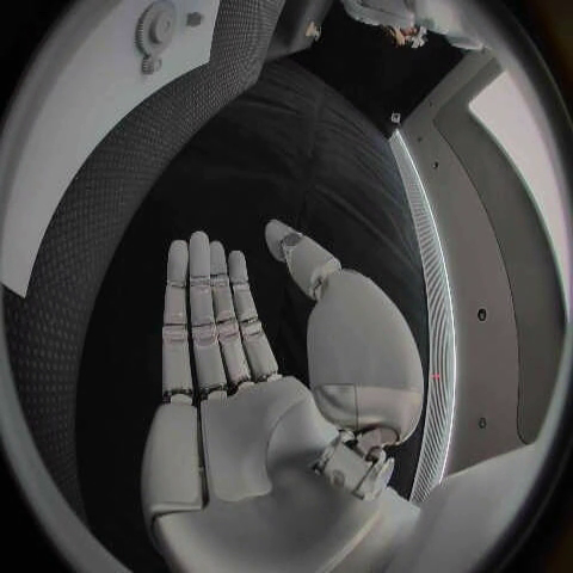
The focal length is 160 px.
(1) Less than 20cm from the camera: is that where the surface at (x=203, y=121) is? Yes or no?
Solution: no
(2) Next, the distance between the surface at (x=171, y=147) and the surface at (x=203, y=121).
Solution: 13.0cm
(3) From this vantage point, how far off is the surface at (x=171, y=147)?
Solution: 22.3cm
